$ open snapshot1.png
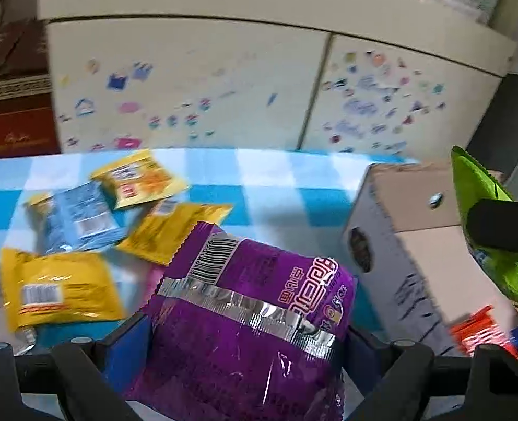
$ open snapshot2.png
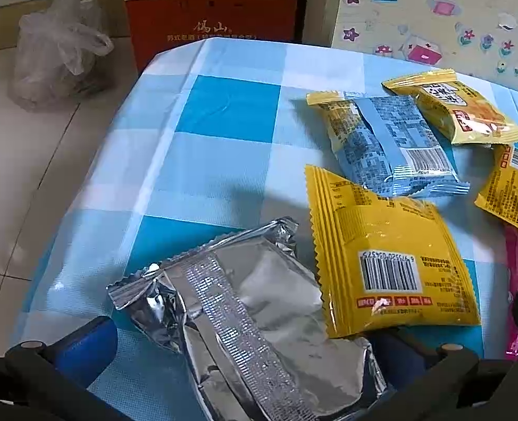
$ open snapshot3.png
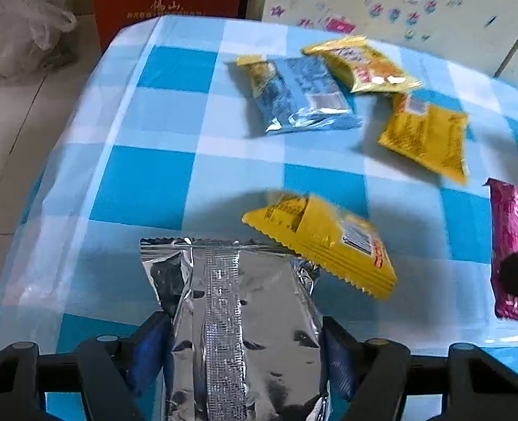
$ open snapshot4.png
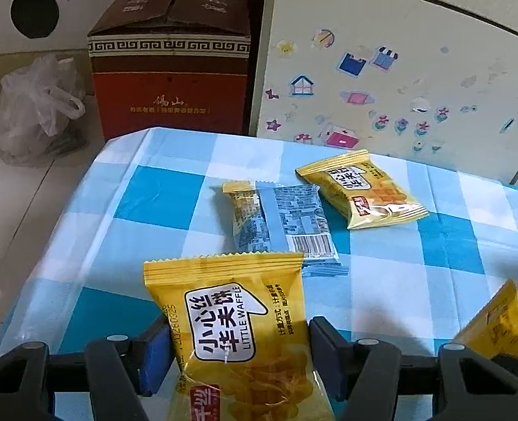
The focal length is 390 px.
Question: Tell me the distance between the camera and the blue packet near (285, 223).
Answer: It's roughly 24.8 centimeters from the lens.

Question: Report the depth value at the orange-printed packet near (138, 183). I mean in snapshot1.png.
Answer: Roughly 33.6 centimeters from the viewpoint.

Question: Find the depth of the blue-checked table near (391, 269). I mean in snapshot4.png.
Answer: Close to 25.2 centimeters.

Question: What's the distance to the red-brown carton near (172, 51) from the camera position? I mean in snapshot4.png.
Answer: 45.2 centimeters, roughly.

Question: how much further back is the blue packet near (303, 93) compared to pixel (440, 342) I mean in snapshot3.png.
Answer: Just about 6.4 centimeters.

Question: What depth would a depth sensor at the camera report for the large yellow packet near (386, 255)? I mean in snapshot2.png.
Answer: The depth is 13.7 centimeters.

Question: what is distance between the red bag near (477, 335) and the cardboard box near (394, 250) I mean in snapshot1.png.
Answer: The distance is about 9.4 centimeters.

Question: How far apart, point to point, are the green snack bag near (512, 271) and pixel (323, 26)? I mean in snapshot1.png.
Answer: Estimated: 29.9 centimeters.

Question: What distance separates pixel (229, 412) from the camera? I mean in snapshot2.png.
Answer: 10.8 centimeters.

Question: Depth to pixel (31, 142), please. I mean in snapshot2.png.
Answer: 58.5 centimeters.

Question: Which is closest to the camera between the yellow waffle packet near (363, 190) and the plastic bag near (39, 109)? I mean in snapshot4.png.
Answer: The yellow waffle packet.

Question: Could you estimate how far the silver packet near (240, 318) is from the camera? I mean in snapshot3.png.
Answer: 12.9 centimeters, roughly.

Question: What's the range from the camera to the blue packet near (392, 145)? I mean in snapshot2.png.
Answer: About 19.1 centimeters.

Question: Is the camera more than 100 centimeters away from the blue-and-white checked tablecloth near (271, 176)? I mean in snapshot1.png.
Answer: no

